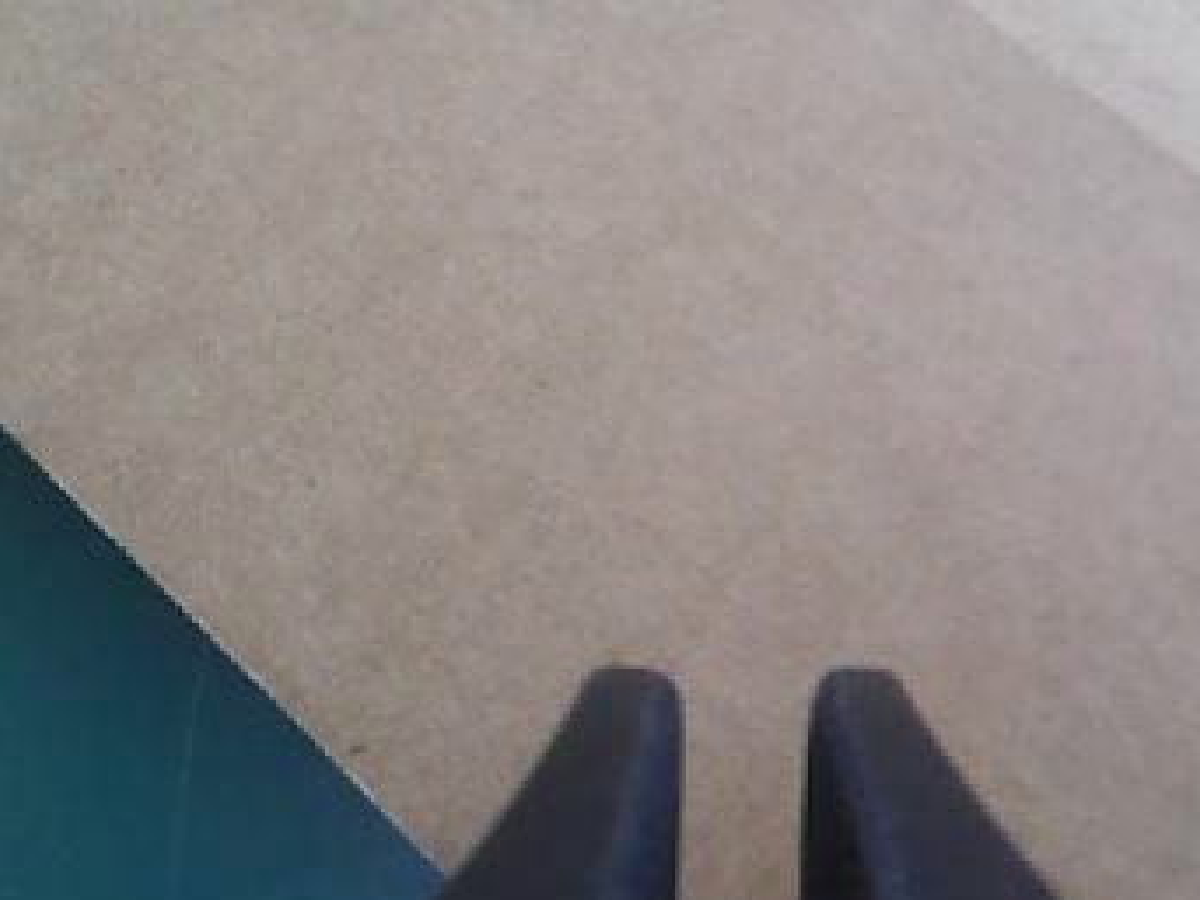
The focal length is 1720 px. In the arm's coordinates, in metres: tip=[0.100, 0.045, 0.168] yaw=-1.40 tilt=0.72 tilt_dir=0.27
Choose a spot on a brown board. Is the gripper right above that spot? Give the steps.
Brown board: at (659, 176)
Where the gripper would land: (755, 817)
Gap right in the picture ≈ -0.010 m
Gap up in the picture ≈ 0.056 m
Picture right, in the arm's axes = (cos(yaw), sin(yaw)) = (cos(-1.40), sin(-1.40)) = (0.170, -0.985)
Picture up, in the arm's axes = (-sin(yaw), cos(yaw)) = (0.985, 0.170)
Move = gap right × picture right + gap up × picture up = -0.010 × (0.170, -0.985) + 0.056 × (0.985, 0.170) = (0.053, 0.019) m
Target = tip + move = (0.100, 0.045) + (0.053, 0.019) = (0.153, 0.064) m
Length of the move = √(0.053² + 0.019²) = 0.056 m
Lined up (within 0.02 m)? 0.056 ≥ 0.02, so no
